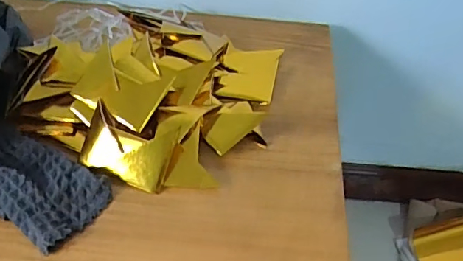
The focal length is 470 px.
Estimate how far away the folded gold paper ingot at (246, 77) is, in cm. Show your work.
Endpoints: (214, 93), (283, 49)
True size: about 10.8 cm
Apparent size = sqrt((283 - 214)^2 + (93 - 49)^2) = 82 px
Depth = focal length * true size / apparent size = 470 * 10.8 / 82 = 61.9 cm
